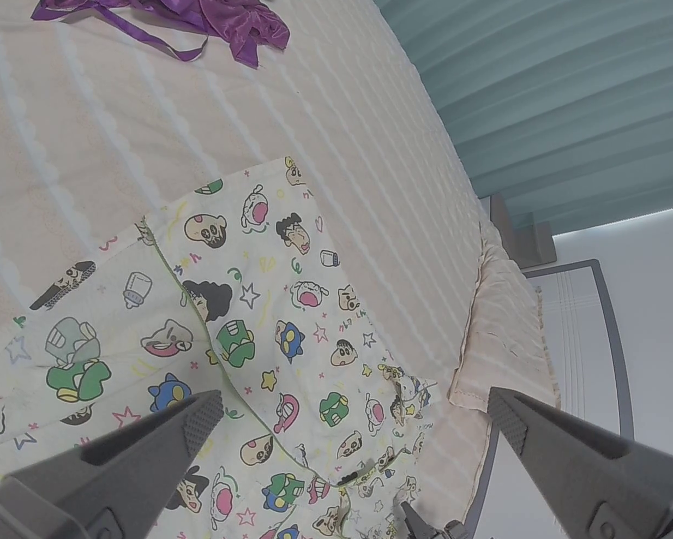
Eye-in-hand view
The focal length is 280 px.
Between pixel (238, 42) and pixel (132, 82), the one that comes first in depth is pixel (132, 82).
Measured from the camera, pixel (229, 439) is 25.8 cm away.
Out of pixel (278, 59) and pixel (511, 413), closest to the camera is pixel (511, 413).
